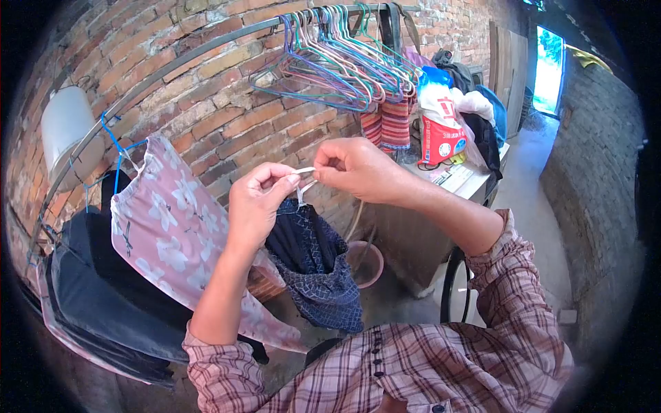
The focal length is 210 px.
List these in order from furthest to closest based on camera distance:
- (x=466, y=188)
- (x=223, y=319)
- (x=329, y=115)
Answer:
(x=329, y=115) → (x=466, y=188) → (x=223, y=319)

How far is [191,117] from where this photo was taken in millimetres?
590

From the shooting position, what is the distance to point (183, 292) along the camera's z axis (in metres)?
0.352

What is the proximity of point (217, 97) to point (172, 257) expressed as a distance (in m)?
0.543

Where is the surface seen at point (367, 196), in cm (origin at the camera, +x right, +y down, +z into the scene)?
(4.1, 0.2, 22.7)

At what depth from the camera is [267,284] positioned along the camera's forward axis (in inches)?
50.35

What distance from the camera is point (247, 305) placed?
0.625 meters

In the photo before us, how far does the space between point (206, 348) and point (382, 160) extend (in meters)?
0.358

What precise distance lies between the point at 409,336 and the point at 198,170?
819mm

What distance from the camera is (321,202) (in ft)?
3.872

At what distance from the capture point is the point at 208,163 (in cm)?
71.1

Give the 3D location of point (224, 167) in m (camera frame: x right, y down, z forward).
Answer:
(-0.417, -0.107, 0.771)

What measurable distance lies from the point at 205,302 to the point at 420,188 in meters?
0.315

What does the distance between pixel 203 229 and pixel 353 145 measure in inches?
22.11

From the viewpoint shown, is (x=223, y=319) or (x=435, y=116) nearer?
(x=223, y=319)

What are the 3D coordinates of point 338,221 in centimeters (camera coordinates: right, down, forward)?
(6.0, 17.5, 136.4)

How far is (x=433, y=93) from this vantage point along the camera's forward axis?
700mm

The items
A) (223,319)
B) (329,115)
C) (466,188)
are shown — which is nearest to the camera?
(223,319)

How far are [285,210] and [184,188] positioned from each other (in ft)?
1.446

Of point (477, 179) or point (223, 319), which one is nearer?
point (223, 319)

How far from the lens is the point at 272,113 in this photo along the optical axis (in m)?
0.759

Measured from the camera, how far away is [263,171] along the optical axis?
0.249 m
